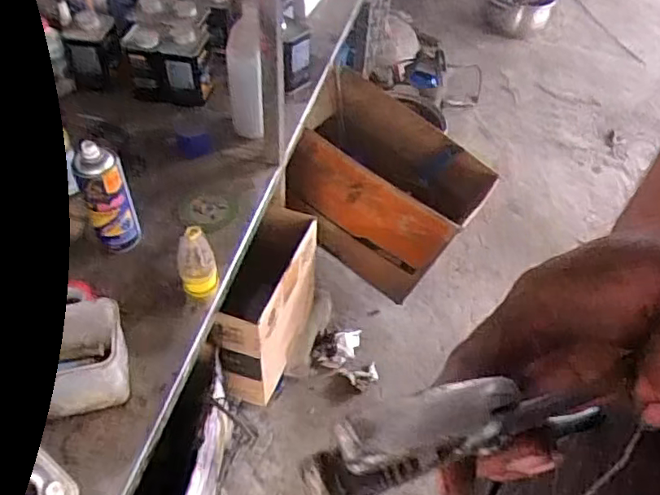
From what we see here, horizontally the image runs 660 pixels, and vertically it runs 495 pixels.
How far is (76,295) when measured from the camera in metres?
0.833

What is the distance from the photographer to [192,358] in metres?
0.803

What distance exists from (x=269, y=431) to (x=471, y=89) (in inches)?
50.55

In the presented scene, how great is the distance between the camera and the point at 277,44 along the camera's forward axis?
978 mm

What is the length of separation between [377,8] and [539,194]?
0.713m

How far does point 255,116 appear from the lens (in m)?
1.008

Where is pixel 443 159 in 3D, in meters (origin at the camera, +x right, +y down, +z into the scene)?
(0.251, -0.194, 1.311)

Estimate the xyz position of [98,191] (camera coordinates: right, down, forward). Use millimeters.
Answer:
(-319, -77, 815)

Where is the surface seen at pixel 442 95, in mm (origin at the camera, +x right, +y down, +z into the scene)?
(353, -477, 1858)

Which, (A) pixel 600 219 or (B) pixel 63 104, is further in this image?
(A) pixel 600 219

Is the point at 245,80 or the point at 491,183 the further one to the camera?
the point at 491,183

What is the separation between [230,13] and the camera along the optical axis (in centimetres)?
116.0

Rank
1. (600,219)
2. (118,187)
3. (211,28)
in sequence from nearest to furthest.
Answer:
1. (118,187)
2. (211,28)
3. (600,219)

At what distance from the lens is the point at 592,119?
200.7cm

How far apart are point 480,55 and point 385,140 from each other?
3.077 feet

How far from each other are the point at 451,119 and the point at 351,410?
100.5 centimetres

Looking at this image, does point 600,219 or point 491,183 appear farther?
point 600,219

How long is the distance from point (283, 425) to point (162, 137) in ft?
2.071

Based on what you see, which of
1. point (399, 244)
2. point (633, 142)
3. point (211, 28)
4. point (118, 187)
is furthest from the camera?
point (633, 142)

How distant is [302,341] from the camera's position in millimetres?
1378

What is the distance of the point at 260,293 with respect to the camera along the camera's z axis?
1137mm

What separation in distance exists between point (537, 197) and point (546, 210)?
0.046 meters

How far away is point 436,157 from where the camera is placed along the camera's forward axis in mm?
1306
